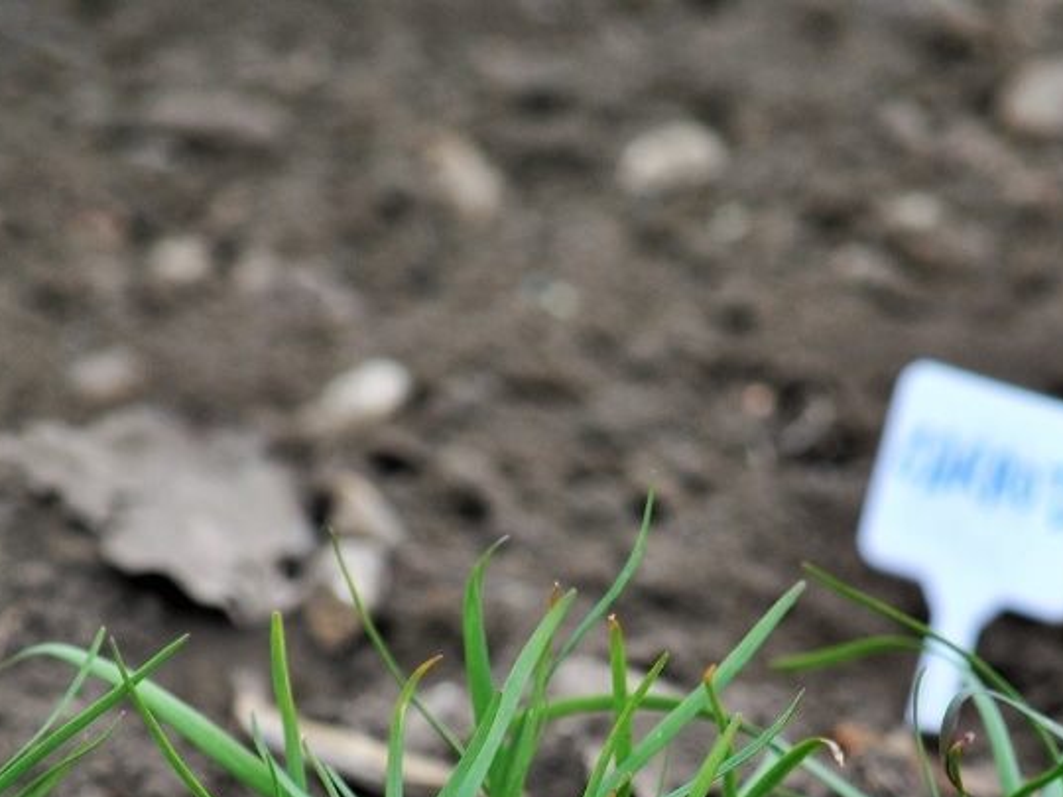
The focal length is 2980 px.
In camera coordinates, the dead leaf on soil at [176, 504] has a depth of 32.1 inches.
